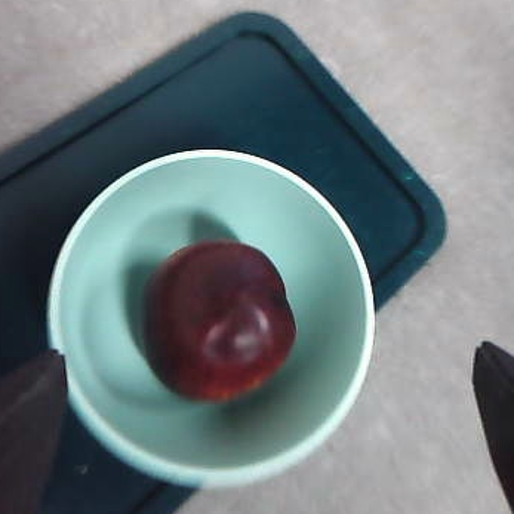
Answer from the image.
Question: Suppose the teal bowl at <104, 251> gets flicked horizontally so it crosses the whole picture before leaving. Does it go right or left?
Answer: right

Question: If this photo were rotated 180 degrees, would the teal bowl at <104, 251> end up left of centre?
Answer: no

